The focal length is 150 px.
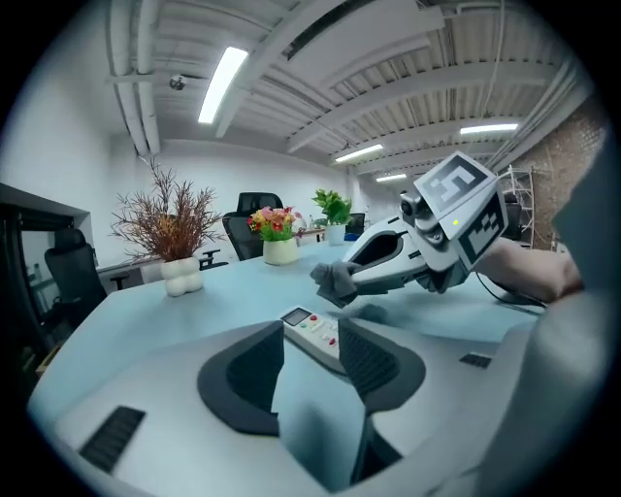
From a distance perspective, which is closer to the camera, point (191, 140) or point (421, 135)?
point (191, 140)

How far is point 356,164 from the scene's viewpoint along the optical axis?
554.9cm

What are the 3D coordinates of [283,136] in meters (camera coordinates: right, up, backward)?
(-0.697, 2.954, -3.374)

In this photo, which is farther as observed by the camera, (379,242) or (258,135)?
(258,135)

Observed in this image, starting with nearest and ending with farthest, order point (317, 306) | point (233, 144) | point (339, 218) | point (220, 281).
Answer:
point (317, 306) < point (220, 281) < point (339, 218) < point (233, 144)

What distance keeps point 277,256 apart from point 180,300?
1.045ft

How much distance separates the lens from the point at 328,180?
493.6 cm

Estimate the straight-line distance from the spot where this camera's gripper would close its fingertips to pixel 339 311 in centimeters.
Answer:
13.1

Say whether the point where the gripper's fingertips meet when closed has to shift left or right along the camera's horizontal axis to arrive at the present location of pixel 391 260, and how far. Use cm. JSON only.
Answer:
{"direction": "right", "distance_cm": 8.6}

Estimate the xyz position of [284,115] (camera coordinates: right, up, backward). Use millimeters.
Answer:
(-545, 2843, -2556)

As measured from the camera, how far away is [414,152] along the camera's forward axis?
412.5 centimetres

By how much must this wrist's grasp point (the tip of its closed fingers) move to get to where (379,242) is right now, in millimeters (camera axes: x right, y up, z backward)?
(91, 59, -87)

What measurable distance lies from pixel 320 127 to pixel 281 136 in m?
1.156

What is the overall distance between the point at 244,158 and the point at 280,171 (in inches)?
40.14

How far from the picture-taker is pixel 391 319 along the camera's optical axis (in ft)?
0.595

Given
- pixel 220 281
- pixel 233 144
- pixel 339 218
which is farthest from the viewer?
pixel 233 144

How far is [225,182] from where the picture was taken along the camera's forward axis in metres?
2.740

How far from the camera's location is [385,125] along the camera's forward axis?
301.7cm

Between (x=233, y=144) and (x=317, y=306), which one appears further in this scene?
(x=233, y=144)

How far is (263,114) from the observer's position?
7.805 feet

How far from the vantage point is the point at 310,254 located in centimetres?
64.2

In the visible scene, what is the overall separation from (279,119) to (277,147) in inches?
32.38

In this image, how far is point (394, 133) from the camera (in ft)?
10.852

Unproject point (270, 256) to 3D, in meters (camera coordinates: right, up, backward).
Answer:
(-0.142, -0.038, -0.516)

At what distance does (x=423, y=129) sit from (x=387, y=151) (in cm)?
166.9

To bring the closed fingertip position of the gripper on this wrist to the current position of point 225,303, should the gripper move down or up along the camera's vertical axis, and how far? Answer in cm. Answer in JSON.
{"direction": "down", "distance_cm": 6.2}

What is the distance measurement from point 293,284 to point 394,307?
0.719ft
